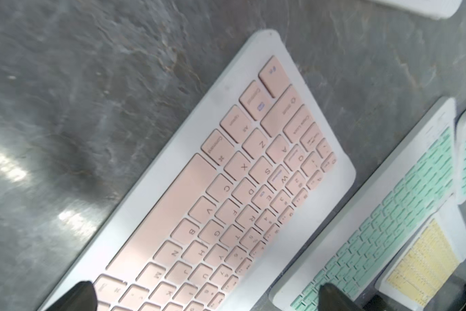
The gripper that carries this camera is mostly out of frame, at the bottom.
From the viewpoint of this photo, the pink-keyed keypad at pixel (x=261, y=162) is 15 cm away.
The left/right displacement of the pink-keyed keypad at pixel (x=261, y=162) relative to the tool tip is 4 cm right.
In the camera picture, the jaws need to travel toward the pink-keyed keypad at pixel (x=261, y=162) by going up.
